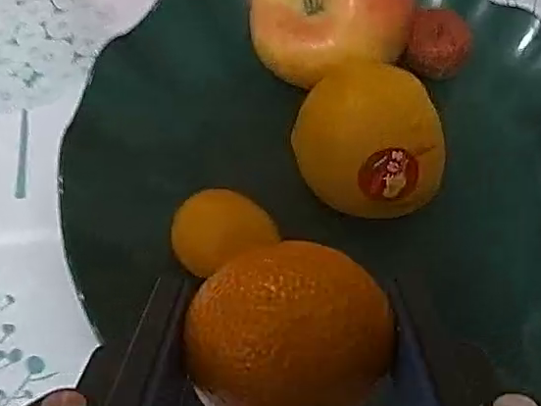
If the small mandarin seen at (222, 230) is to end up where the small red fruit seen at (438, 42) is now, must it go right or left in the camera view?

right

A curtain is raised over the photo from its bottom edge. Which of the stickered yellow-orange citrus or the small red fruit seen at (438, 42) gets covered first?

the stickered yellow-orange citrus

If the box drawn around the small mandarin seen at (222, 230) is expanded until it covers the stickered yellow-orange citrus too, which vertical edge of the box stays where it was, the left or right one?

left

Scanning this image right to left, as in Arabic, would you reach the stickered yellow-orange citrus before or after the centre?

before

